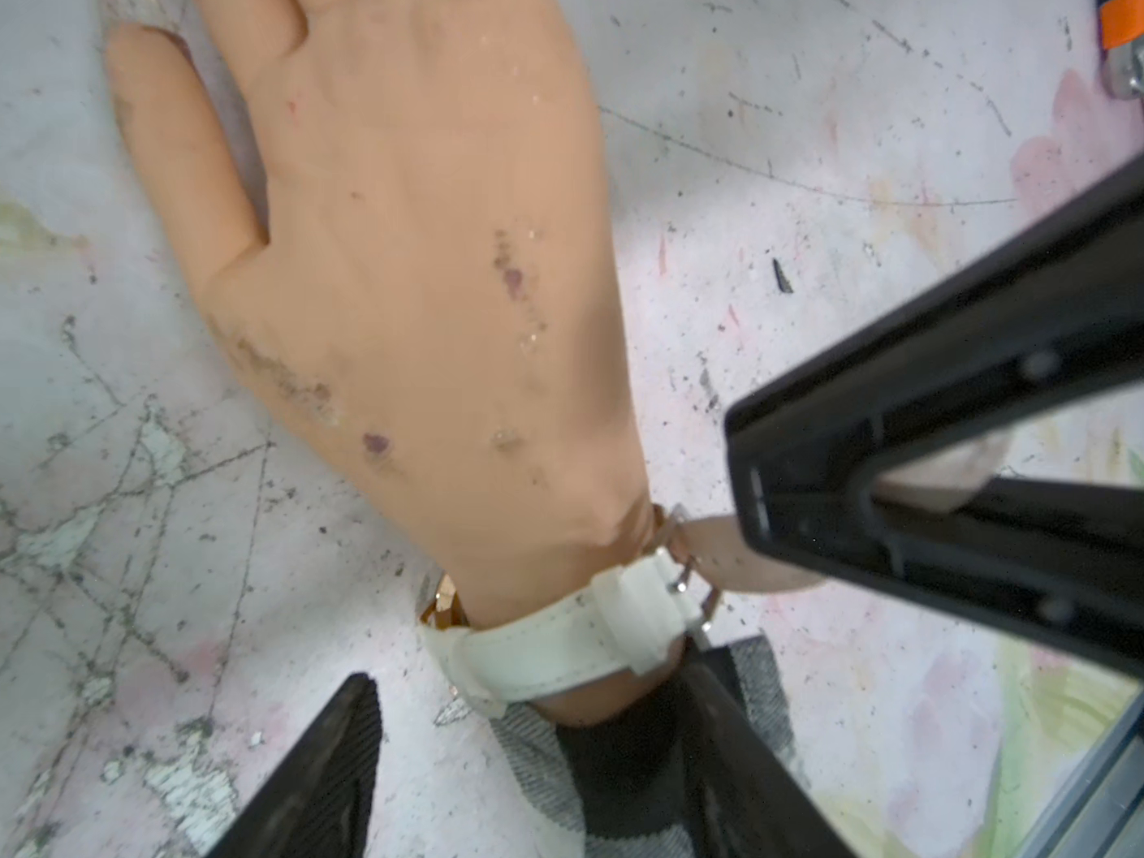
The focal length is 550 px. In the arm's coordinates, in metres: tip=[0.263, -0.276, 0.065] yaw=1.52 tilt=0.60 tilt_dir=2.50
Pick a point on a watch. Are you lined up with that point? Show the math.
Watch: at (570, 644)
Where the gripper would land if lowered vertically: (520, 689)
Gap right in the image ~ 0.009 m
Gap up in the image ~ 0.007 m
Image right, in the arm's axes = (cos(yaw), sin(yaw)) = (cos(1.52), sin(1.52)) = (0.051, 0.999)
Image up, in the arm's axes = (-sin(yaw), cos(yaw)) = (-0.999, 0.051)
Move = gap right * image right + gap up * image up = 0.009 * (0.051, 0.999) + 0.007 * (-0.999, 0.051) = (-0.007, 0.009) m
Goal = tip + move = (0.263, -0.276) + (-0.007, 0.009) = (0.256, -0.267) m
Distance to move = sqrt((-0.007)**2 + 0.009**2) = 0.011 m
Lined up (within 0.02 m)? 0.011 < 0.02, so yes
